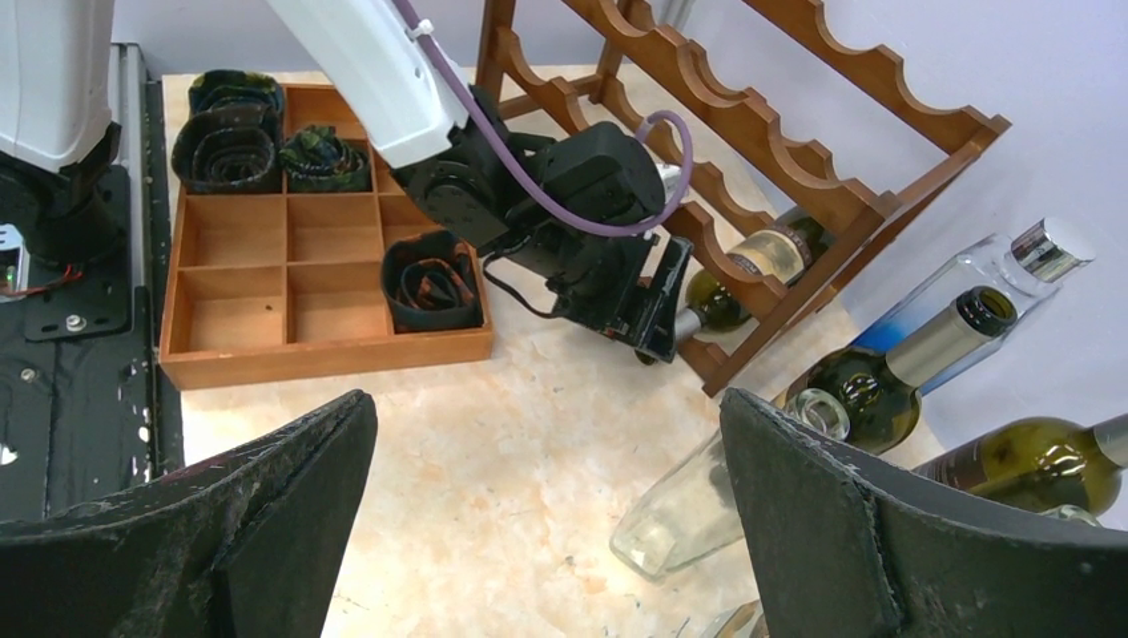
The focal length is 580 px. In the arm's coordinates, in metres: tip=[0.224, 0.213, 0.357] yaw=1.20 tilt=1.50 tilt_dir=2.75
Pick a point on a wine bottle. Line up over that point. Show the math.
Wine bottle: at (1043, 464)
Going straight down, the gripper lands at: (438, 617)
Offset right in the image ≈ 0.376 m
Offset up in the image ≈ 0.076 m
Image right, in the arm's axes = (cos(yaw), sin(yaw)) = (cos(1.20), sin(1.20)) = (0.362, 0.932)
Image up, in the arm's axes = (-sin(yaw), cos(yaw)) = (-0.932, 0.362)
Move = offset right · image right + offset up · image up = 0.376 · (0.362, 0.932) + 0.076 · (-0.932, 0.362) = (0.065, 0.378) m
Goal = tip + move = (0.224, 0.213) + (0.065, 0.378) = (0.289, 0.591) m
Length of the move = √(0.065² + 0.378²) = 0.384 m
Already lined up (within 0.02 m)? 0.384 ≥ 0.02, so no
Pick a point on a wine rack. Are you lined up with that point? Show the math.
Wine rack: at (867, 215)
Going straight down, the gripper lands at: (438, 617)
Offset right in the image ≈ 0.234 m
Offset up in the image ≈ 0.211 m
Image right, in the arm's axes = (cos(yaw), sin(yaw)) = (cos(1.20), sin(1.20)) = (0.362, 0.932)
Image up, in the arm's axes = (-sin(yaw), cos(yaw)) = (-0.932, 0.362)
Move = offset right · image right + offset up · image up = 0.234 · (0.362, 0.932) + 0.211 · (-0.932, 0.362) = (-0.112, 0.294) m
Goal = tip + move = (0.224, 0.213) + (-0.112, 0.294) = (0.112, 0.507) m
Length of the move = √((-0.112)² + 0.294²) = 0.315 m
Lined up (within 0.02 m)? 0.315 ≥ 0.02, so no
